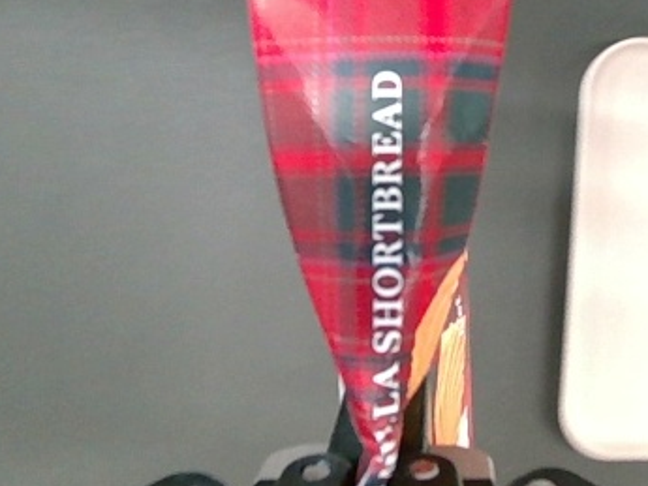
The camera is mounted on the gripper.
Identify the one closer to the camera: the spot at pixel 181,216 or the spot at pixel 494,30. Answer in JSON. Answer: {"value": "spot at pixel 494,30"}
Identify the one closer to the camera: the spot at pixel 472,368 or the spot at pixel 331,149. Answer in JSON. Answer: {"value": "spot at pixel 331,149"}
Identify the one closer to the camera: the spot at pixel 87,51 or the spot at pixel 493,21. Answer in JSON. Answer: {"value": "spot at pixel 493,21"}
Could you check if the spot at pixel 164,83 is closer to the camera than 90 centimeters? Answer in JSON. Answer: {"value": true}
Say how far the spot at pixel 87,51 is from the spot at pixel 181,216. (Unit: cm) Answer in JSON. Answer: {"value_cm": 11.0}
